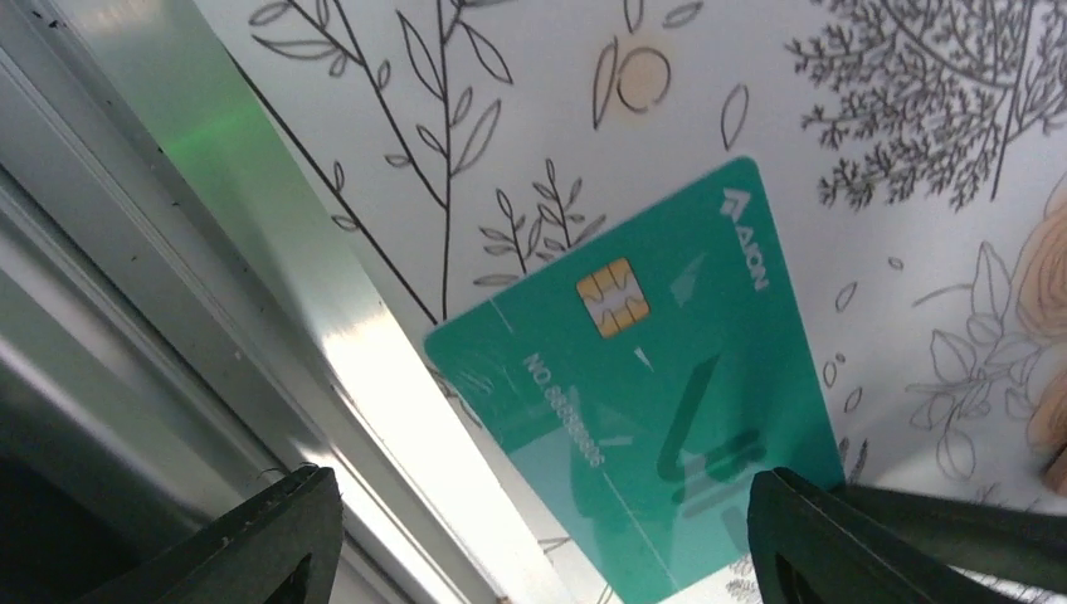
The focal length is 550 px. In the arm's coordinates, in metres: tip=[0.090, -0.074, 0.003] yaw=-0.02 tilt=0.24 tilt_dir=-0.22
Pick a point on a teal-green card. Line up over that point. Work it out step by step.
Teal-green card: at (628, 368)
Going straight down, the gripper lands at: (544, 490)
Offset right in the picture ≈ 0.015 m
Offset up in the picture ≈ 0.024 m
Picture right, in the arm's axes = (cos(yaw), sin(yaw)) = (cos(-0.02), sin(-0.02)) = (1.000, -0.020)
Picture up, in the arm's axes = (-sin(yaw), cos(yaw)) = (0.020, 1.000)
Move = offset right × picture right + offset up × picture up = 0.015 × (1.000, -0.020) + 0.024 × (0.020, 1.000) = (0.015, 0.024) m
Goal = tip + move = (0.090, -0.074) + (0.015, 0.024) = (0.105, -0.050) m
Length of the move = √(0.015² + 0.024²) = 0.028 m
Already lined up (within 0.02 m)? 0.028 ≥ 0.02, so no
